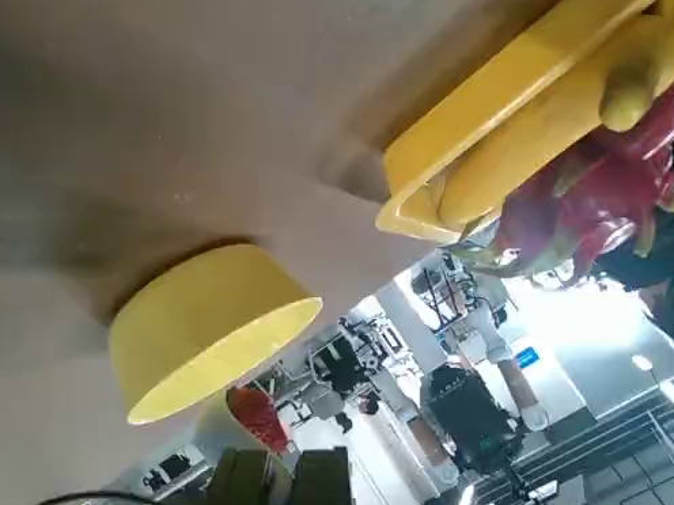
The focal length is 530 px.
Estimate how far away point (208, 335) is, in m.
0.227
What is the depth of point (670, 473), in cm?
562.5
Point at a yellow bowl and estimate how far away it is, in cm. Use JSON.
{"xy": [204, 326], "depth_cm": 22.9}
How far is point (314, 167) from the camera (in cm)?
24.6
